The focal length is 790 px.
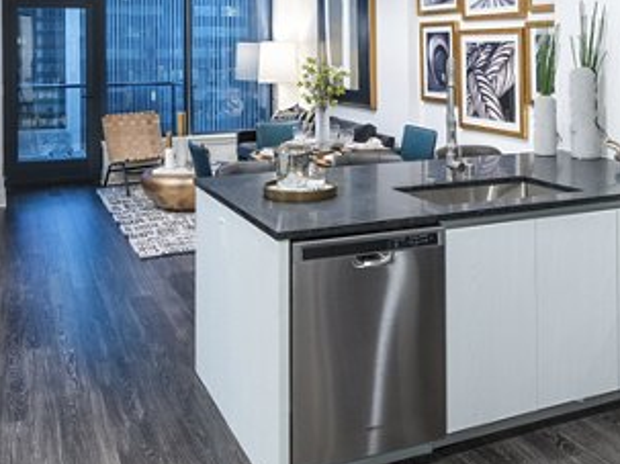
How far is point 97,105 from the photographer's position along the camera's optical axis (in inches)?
353

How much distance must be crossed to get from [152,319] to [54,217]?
10.5 feet

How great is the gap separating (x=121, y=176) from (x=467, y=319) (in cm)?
697

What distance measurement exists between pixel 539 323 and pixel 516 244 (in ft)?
1.11

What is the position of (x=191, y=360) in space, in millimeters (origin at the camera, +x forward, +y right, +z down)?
(3856, -568, 610)

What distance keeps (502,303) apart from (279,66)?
596 cm

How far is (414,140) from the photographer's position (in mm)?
6135

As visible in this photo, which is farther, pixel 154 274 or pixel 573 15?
pixel 154 274

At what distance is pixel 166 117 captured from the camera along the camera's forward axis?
9309 mm

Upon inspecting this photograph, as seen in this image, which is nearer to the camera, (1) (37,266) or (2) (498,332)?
(2) (498,332)

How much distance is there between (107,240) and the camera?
632 centimetres

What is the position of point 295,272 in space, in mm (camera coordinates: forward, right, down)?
(2522, -45, 126)

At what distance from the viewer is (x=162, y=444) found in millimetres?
3050

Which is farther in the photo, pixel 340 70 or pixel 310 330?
pixel 340 70

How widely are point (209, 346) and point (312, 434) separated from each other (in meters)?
0.87

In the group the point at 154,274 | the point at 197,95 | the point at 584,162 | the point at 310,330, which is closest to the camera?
the point at 310,330

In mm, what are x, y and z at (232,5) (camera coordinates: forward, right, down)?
(9329, -940, -2745)

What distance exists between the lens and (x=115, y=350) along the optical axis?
13.2 feet

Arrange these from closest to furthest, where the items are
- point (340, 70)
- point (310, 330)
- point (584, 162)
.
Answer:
point (310, 330) → point (584, 162) → point (340, 70)

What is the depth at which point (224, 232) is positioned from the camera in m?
3.04

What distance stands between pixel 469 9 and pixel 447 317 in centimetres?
387

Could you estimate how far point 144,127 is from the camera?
887 centimetres

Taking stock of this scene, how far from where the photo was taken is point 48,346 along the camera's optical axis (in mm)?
4068
